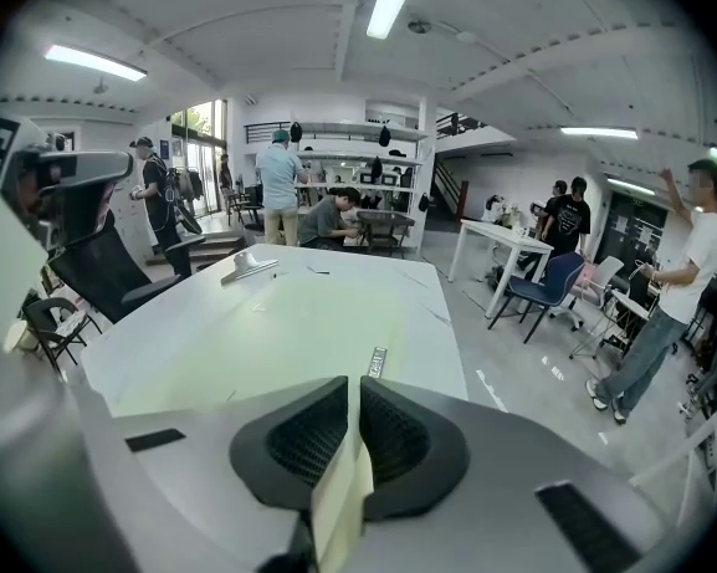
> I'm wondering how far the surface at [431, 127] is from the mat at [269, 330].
364.6cm.
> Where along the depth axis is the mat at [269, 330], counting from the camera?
30.4cm.
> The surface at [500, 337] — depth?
137.9cm.
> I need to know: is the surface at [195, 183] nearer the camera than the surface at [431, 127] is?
No.
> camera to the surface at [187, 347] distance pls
24.5cm.
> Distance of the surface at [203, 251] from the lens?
249.7cm.
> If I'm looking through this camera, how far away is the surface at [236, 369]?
22.6cm.
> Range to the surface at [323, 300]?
39.3cm.
